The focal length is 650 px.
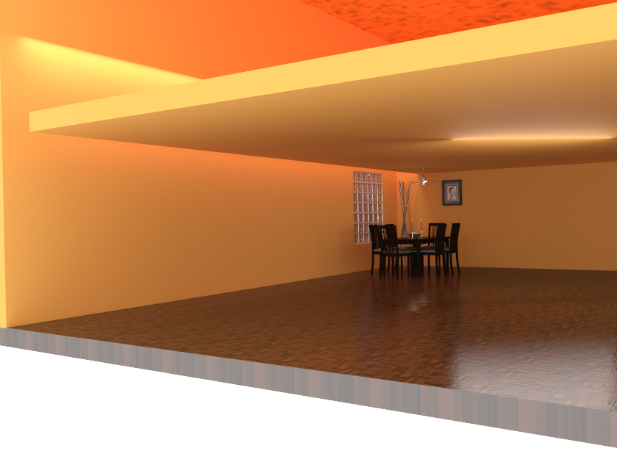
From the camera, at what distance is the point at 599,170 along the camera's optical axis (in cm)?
1046

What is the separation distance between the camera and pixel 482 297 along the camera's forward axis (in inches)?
287

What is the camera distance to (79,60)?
6437mm

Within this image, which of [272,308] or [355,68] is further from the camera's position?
[272,308]

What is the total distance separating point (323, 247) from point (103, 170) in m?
4.34

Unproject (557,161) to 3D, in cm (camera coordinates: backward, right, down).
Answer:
(-1011, 382, -106)

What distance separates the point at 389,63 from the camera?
3.64 meters

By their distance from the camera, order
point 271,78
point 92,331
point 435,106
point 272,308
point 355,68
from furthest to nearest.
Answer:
point 272,308 → point 92,331 → point 435,106 → point 271,78 → point 355,68

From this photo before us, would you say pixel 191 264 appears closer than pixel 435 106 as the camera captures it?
No

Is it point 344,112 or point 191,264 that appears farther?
point 191,264

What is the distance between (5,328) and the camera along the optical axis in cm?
579

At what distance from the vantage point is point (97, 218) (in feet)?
21.7

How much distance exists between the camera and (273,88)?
4085 mm

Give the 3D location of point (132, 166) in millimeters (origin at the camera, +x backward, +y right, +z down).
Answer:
(-6996, -1907, -699)

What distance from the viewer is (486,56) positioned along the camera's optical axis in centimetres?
334

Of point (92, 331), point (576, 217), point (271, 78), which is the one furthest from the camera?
point (576, 217)

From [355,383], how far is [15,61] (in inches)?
170

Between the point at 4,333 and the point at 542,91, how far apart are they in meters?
4.88

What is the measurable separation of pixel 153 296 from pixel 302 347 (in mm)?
3065

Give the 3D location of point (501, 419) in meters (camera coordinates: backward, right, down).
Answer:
(-3.35, 0.98, 0.96)

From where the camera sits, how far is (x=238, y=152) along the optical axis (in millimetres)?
7612

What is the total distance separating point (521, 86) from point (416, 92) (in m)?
0.64

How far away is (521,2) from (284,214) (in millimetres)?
4973
